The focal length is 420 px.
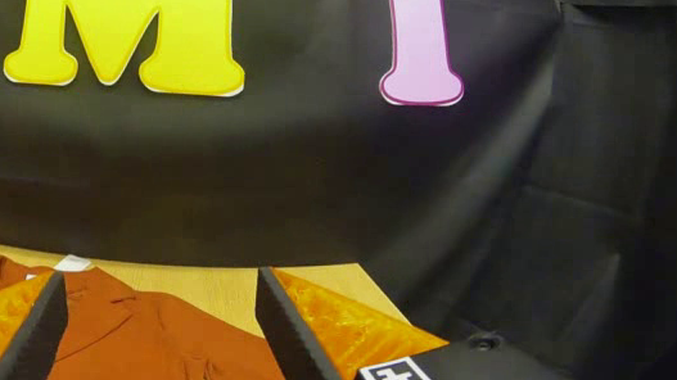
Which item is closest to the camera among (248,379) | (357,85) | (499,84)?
(248,379)

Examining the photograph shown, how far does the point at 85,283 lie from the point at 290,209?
36.7 cm

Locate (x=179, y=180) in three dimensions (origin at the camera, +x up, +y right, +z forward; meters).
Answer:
(0.013, -0.244, 0.608)

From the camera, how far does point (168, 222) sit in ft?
2.146

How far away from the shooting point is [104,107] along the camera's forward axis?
1.675 ft

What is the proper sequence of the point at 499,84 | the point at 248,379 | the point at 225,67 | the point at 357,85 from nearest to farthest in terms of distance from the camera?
1. the point at 248,379
2. the point at 225,67
3. the point at 357,85
4. the point at 499,84

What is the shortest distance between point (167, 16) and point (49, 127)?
0.866 feet

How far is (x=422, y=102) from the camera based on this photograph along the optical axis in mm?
732

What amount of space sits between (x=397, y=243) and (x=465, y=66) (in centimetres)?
40.4

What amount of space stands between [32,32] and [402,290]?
35.45 inches

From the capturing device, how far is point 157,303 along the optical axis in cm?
55.8

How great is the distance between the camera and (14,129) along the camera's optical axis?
465 millimetres

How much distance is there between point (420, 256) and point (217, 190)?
0.465 meters

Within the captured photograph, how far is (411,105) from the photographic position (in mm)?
727

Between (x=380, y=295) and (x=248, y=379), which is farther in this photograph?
(x=380, y=295)

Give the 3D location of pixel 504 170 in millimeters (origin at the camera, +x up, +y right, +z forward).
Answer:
(24, 366, 855)

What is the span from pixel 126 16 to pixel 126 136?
0.676ft

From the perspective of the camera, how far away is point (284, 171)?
67.5 cm

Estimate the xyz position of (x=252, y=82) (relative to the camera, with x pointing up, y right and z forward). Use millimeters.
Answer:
(182, -127, 594)

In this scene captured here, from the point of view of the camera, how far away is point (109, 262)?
0.652 meters

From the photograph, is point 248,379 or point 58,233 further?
point 58,233

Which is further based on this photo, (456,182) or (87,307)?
(456,182)

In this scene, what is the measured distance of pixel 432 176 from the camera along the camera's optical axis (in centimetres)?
80.8
